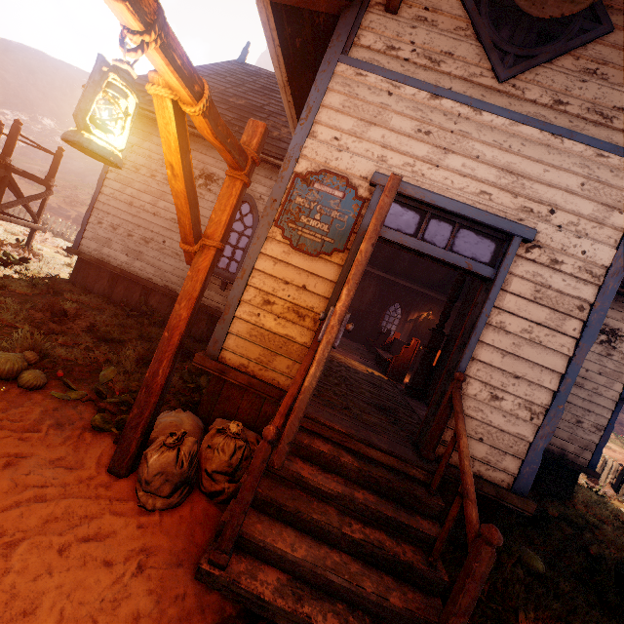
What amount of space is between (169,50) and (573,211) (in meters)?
4.17

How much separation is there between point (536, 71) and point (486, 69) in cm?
56

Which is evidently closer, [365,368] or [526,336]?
[526,336]

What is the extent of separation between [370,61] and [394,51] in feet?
0.98

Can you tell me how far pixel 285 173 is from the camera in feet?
12.5

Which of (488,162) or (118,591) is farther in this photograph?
(488,162)

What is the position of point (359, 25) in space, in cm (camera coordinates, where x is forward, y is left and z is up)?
(380, -58, 349)

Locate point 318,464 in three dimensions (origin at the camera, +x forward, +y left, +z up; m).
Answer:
(3.09, -0.06, -1.51)

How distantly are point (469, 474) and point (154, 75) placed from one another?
3.57m

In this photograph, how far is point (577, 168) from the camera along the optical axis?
352 cm

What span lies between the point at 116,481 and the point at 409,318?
16.2 meters

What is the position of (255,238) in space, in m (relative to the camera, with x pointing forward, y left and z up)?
(3.85, 0.69, 0.91)

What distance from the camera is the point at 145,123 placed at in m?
8.27

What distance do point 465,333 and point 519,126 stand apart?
97.0 inches

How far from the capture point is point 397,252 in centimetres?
1622

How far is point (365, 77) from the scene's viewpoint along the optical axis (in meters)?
3.75

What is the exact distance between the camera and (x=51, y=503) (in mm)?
2293

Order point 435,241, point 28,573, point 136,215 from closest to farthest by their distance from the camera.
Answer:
point 28,573, point 136,215, point 435,241

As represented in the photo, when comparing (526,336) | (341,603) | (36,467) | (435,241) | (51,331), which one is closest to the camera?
(341,603)

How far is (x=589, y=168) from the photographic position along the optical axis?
3.52 m

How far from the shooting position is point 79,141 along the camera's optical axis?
1.31 metres

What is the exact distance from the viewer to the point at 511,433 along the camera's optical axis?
11.7 feet

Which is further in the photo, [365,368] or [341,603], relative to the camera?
[365,368]
